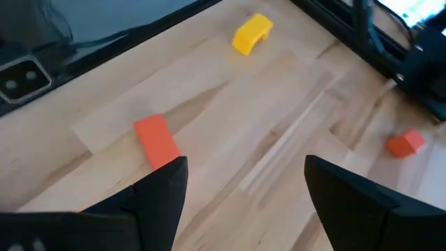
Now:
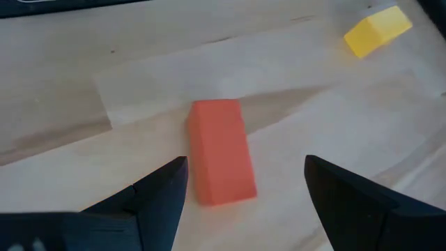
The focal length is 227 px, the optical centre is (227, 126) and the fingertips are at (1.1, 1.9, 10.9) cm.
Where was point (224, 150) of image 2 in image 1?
[159, 146]
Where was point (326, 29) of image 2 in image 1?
[220, 42]
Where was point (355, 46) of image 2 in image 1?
[240, 48]
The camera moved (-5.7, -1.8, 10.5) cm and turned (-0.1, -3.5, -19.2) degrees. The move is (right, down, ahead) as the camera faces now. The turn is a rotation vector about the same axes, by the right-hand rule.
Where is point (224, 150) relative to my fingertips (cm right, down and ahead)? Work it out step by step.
In image 1: (159, 146)
Lens distortion: small
Without the rotation = (159, 146) rotated by (0.1, 3.5, 19.2) degrees = (171, 124)
Parallax in x = 171 - 224 = -53 px
Pixels from centre = 171 - 227 = -56 px
Depth = (focal length * move right - pixels from centre * move ahead) / parallax = (227 * (-5.7) - (-56) * 10.5) / (-53) = (-1293.9 - (-588)) / (-53) = -705.9 / (-53) = 13.3 cm
Right of the camera = (x - centre x) * depth / focal length = (224 - 227) * 13.3 / 227 = -0.2 cm
Down from the camera = (y - centre y) * depth / focal length = (150 - 126) * 13.3 / 227 = 1.4 cm
Offset = (right, down, depth) - fingertips = (-0.2, 1.4, 13.3) - (1.1, 1.9, 10.9) = (-1.3, -0.5, 2.4) cm
Would the fingertips close on that exact spot? no
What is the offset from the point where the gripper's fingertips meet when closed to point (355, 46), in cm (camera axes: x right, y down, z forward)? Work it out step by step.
In image 1: (240, 48)
Lens distortion: small
Without the rotation = (240, 48) rotated by (0.1, 3.5, 19.2) degrees = (279, 58)
Parallax in x = 279 - 355 = -76 px
Pixels from centre = 279 - 227 = 52 px
Depth = (focal length * move right - pixels from centre * move ahead) / parallax = (227 * (-5.7) - 52 * 10.5) / (-76) = (-1293.9 - 546) / (-76) = -1839.9 / (-76) = 24.2 cm
Right of the camera: about 13.8 cm
Down from the camera: about -8.6 cm
Offset = (right, down, depth) - fingertips = (13.8, -8.6, 24.2) - (1.1, 1.9, 10.9) = (12.7, -10.5, 13.3) cm
Would the fingertips close on that exact spot? no
